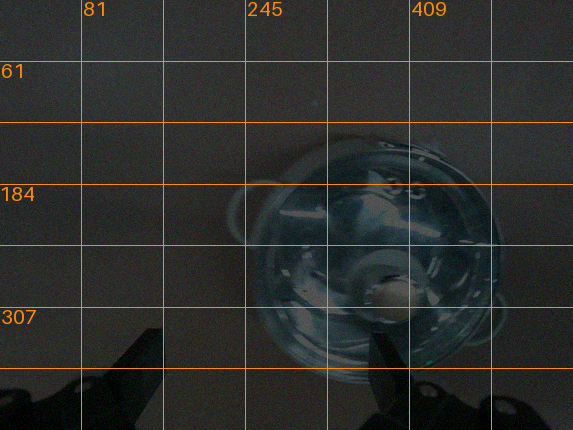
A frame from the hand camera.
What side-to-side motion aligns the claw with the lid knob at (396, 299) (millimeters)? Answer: right by 96
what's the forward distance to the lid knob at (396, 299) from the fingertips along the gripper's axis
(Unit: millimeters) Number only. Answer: 114
